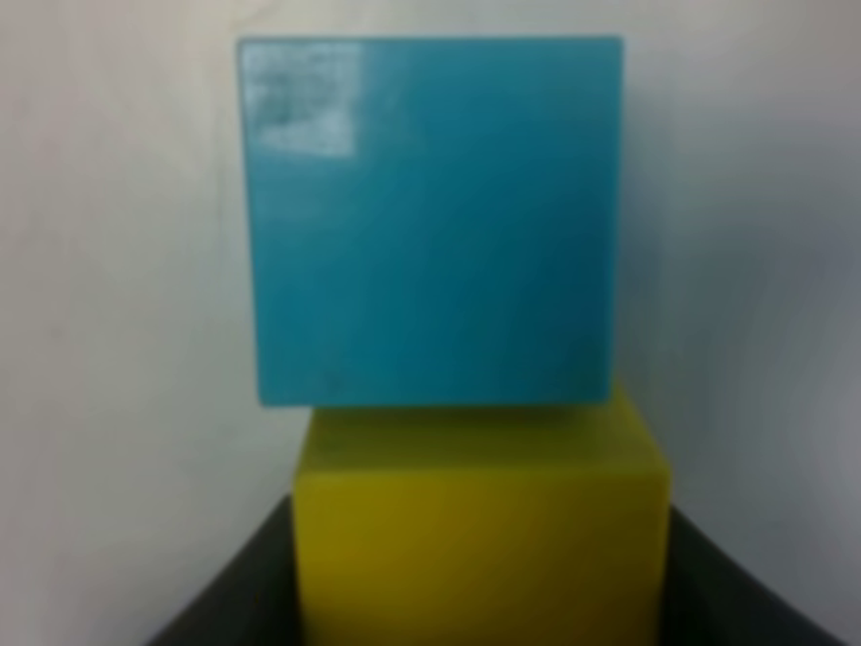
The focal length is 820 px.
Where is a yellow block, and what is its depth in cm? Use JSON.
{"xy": [501, 525], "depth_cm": 9.1}
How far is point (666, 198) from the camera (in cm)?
13.9
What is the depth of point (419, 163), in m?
0.09
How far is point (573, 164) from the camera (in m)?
0.09
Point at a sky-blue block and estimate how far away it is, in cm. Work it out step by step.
Location: (432, 178)
Endpoints: (430, 40), (432, 404)
Size in pixels = sqrt((432 - 430)**2 + (404 - 40)**2) = 364 px
Actual size ~ 4.0 cm
Depth = focal length * actual size / size in pixels = 820 * 4.0 / 364 = 9.0 cm
